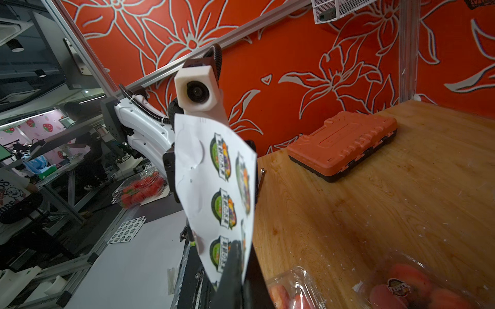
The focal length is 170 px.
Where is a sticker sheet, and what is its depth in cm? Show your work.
Position in the image: (215, 159)
Edge pixels: (215, 121), (215, 283)
Apparent span = 283 - 121 = 162 px
Physical span ≈ 9.1 cm
Distance = focal length × physical span / apparent span = 170 × 9.1 / 162 = 9.5 cm
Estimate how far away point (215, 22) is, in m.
0.573
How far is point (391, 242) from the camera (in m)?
0.309
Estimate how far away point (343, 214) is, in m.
0.387
